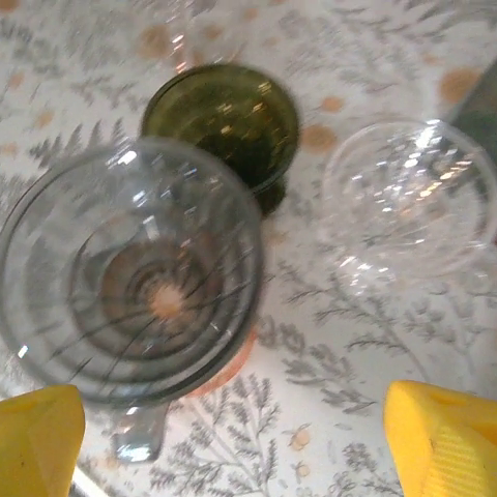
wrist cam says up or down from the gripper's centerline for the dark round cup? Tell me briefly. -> Direction: up.
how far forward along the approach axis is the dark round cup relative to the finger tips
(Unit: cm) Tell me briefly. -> 24.5 cm.
